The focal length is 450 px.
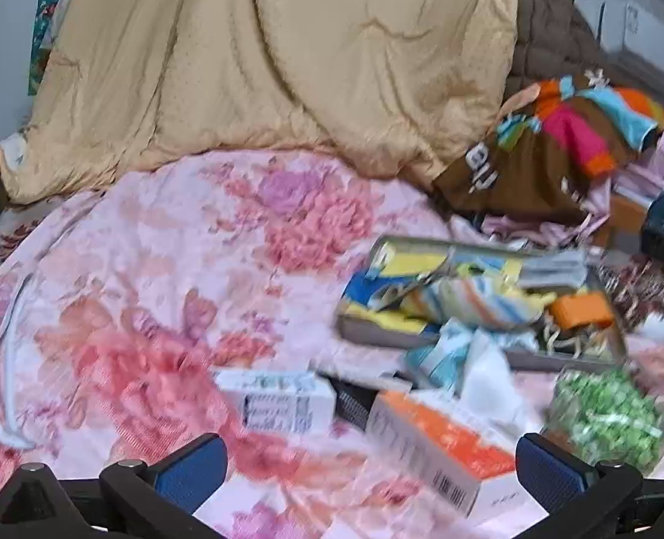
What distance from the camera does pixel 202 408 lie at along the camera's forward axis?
11.43 inches

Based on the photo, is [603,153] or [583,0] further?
[583,0]

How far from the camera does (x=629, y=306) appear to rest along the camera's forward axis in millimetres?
526

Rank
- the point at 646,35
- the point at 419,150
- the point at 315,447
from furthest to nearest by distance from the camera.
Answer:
the point at 646,35
the point at 419,150
the point at 315,447

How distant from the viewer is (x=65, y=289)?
0.361m

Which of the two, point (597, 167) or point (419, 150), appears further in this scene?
point (419, 150)

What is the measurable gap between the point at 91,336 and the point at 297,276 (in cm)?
38.2

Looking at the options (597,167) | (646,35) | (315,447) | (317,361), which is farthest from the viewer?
(646,35)

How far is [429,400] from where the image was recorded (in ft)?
1.163

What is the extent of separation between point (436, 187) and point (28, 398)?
0.796 m

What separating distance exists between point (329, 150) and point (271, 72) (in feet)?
0.874

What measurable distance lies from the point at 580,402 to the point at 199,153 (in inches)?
31.05

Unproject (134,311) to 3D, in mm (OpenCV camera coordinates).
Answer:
(-196, 36, 414)

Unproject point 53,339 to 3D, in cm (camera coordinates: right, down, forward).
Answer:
(-20.7, 4.4, 28.3)

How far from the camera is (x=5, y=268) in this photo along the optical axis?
1.284 ft

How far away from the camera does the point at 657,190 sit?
2.301 feet

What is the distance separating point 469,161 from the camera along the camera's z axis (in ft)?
2.857

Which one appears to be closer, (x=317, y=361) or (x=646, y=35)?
(x=317, y=361)

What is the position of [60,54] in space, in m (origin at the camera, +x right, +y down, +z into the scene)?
(-0.705, -0.577, 0.909)

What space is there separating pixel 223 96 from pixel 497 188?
0.603 metres

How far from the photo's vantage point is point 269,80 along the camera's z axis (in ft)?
3.208

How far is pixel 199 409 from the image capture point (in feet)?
0.952

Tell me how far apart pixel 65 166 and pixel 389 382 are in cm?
69.6
